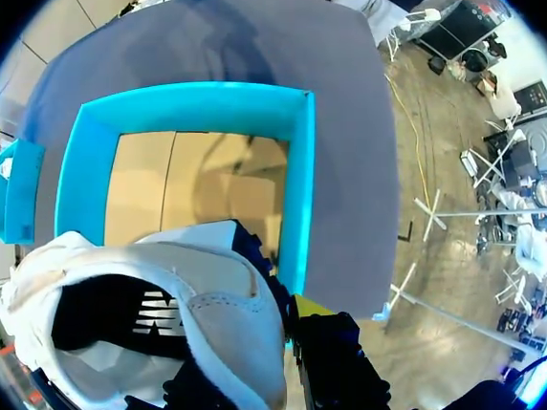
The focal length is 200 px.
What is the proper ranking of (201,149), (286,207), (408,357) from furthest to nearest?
(408,357), (201,149), (286,207)

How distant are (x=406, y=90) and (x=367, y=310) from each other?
193.1 cm

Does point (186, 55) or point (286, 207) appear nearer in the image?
point (286, 207)

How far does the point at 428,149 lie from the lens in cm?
129.2

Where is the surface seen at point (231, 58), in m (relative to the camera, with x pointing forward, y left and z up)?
(0.363, 0.095, 0.332)

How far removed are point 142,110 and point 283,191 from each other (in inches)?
10.90

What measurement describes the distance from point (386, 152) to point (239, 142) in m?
0.299

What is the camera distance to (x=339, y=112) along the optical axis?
0.369m

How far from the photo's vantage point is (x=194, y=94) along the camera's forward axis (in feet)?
0.723

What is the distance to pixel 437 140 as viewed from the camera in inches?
51.90

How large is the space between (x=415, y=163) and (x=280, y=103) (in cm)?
150.0

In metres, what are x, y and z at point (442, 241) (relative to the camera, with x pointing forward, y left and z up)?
(1.231, -1.407, -0.277)

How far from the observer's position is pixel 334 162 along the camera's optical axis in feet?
1.169

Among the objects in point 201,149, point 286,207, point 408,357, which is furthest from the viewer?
point 408,357

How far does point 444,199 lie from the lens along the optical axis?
1.263 meters

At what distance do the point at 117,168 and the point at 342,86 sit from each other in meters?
0.509

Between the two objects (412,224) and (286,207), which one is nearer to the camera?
(286,207)

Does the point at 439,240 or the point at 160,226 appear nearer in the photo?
the point at 160,226

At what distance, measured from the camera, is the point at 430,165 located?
1.277m

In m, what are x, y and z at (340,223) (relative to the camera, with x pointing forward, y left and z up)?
(0.348, -0.121, -0.032)

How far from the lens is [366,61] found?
1.301 ft

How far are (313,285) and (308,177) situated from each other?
0.216 m

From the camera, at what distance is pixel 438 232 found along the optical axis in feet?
4.043
